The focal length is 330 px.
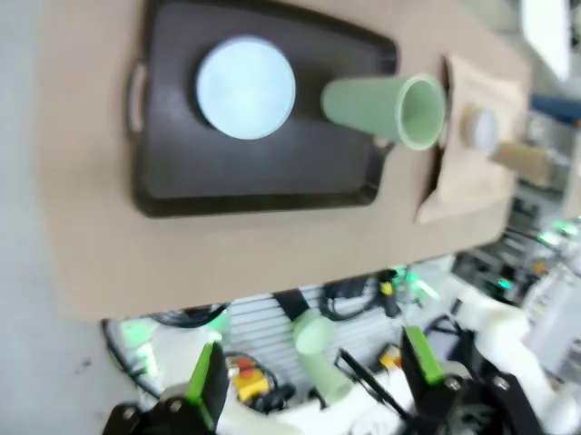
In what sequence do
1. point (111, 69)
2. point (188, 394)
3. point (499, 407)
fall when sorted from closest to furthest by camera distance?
point (499, 407) < point (188, 394) < point (111, 69)

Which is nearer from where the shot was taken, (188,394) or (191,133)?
(188,394)

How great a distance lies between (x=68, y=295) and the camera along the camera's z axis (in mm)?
380

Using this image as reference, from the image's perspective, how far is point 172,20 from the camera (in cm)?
32.4

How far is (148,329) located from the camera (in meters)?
0.586

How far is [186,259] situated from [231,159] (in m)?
0.162

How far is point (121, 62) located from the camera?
1.032 feet

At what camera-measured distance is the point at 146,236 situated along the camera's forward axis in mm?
424

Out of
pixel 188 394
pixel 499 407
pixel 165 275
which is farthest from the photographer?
pixel 165 275

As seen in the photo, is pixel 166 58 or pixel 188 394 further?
pixel 166 58

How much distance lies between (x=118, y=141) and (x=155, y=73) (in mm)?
93

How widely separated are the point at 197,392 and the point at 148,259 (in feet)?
1.235

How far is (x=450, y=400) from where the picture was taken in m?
0.076

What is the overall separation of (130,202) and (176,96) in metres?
0.146

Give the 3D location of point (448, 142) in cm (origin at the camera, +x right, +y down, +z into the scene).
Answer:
(31.9, -15.9, 57.4)

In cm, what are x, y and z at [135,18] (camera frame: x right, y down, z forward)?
(-17.2, -23.8, 30.0)

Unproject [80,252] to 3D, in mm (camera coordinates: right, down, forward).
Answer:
(-267, 36, 372)

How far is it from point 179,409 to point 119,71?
14.30 inches

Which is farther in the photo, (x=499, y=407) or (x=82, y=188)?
(x=82, y=188)

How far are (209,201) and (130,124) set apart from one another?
0.153m

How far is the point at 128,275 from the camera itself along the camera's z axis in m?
0.428

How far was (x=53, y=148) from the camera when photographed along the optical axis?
30.5 centimetres

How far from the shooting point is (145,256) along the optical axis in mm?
432
